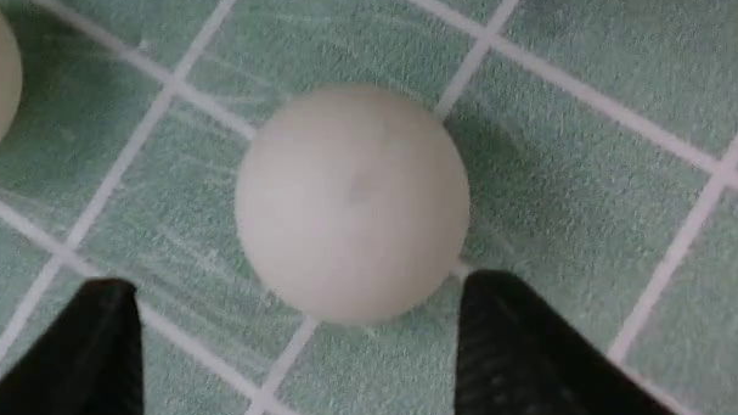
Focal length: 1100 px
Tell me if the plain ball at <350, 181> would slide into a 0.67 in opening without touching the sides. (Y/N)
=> N
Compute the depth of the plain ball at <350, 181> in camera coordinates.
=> That's 17.3 cm.
